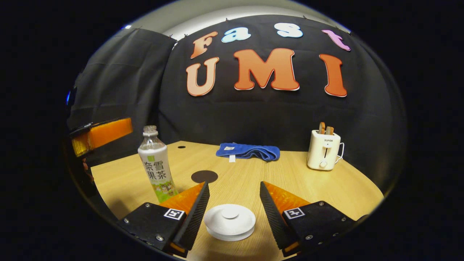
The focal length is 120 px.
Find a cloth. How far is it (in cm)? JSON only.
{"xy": [248, 150], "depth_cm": 58.3}
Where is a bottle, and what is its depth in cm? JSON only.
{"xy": [156, 166], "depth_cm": 17.3}
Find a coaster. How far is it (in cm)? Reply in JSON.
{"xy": [204, 177], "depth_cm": 39.2}
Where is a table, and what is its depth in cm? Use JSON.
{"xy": [307, 188], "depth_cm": 26.8}
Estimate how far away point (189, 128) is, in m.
0.873
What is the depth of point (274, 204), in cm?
8.4
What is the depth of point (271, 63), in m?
0.547
